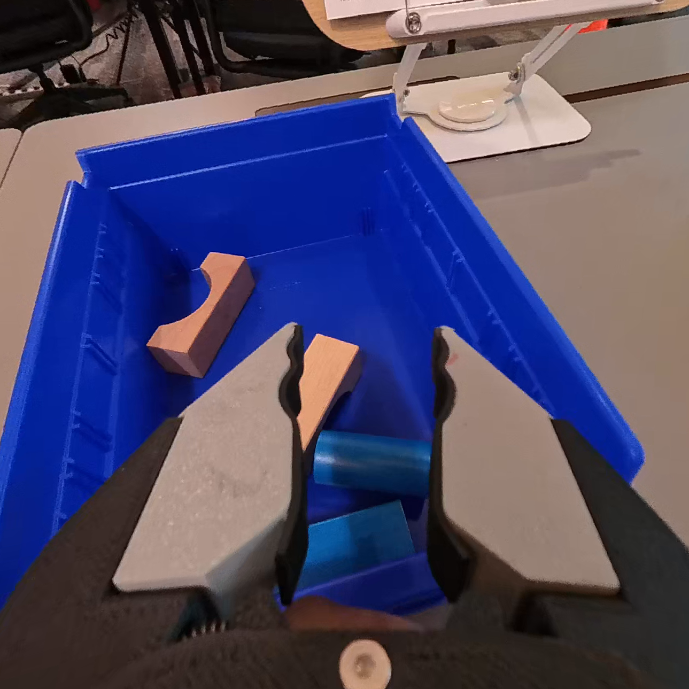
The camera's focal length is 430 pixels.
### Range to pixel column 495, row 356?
approximately 8 inches

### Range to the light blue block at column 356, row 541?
approximately 8 inches

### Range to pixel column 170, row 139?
approximately 12 inches

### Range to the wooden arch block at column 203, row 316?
approximately 11 inches

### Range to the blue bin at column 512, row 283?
approximately 7 inches

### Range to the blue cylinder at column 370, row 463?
approximately 8 inches

